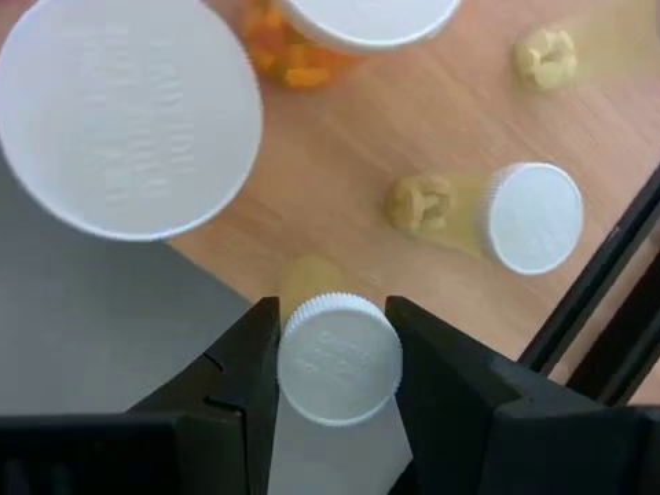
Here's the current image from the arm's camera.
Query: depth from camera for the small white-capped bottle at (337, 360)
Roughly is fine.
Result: roughly 0.09 meters
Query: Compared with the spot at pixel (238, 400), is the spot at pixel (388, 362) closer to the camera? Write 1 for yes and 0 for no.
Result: 0
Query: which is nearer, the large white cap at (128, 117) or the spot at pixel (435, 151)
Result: the large white cap at (128, 117)
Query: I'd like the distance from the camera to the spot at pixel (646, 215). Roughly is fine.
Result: roughly 0.23 meters
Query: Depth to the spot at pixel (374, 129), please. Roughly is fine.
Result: roughly 0.15 meters
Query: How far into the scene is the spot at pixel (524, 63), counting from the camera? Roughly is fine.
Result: roughly 0.16 meters
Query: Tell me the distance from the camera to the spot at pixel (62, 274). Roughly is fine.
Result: roughly 0.17 meters
